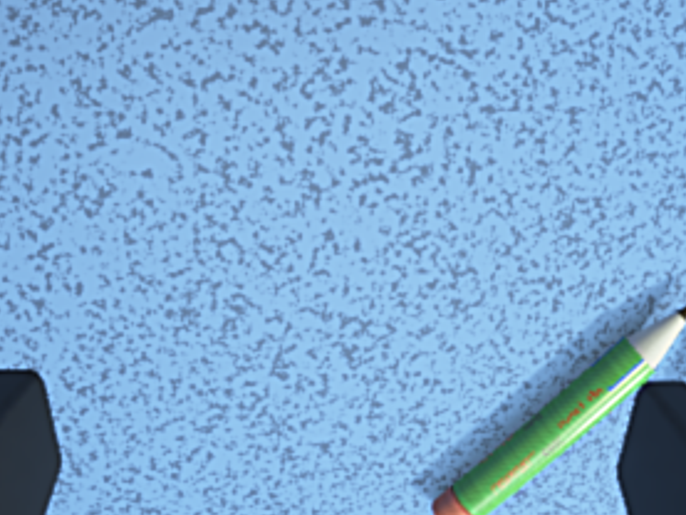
**Question:** Tell me if the marker at (555, 427) is nearer to the camera than 48 centimeters.
[A] No
[B] Yes
**Answer:** [B] Yes

**Question:** Where along the depth axis is pixel (543, 80), counting from the camera?
[A] 9.6 centimeters
[B] 18.8 centimeters
**Answer:** [B] 18.8 centimeters

**Question:** Distance of pixel (313, 256) from the lens?
[A] 13.9 centimeters
[B] 9.7 centimeters
[C] 19.9 centimeters
**Answer:** [C] 19.9 centimeters

**Question:** How far into the scene is pixel (45, 308), counting from the camera?
[A] 12.3 centimeters
[B] 44.7 centimeters
[C] 29.1 centimeters
[D] 18.9 centimeters
**Answer:** [D] 18.9 centimeters

**Question:** What depth would a depth sensor at the camera report for pixel (560, 137)?
[A] 11.4 centimeters
[B] 19.7 centimeters
**Answer:** [B] 19.7 centimeters

**Question:** Depth estimate for pixel (439, 191), please.
[A] 13.6 centimeters
[B] 19.8 centimeters
[C] 9.4 centimeters
[D] 6.5 centimeters
**Answer:** [B] 19.8 centimeters

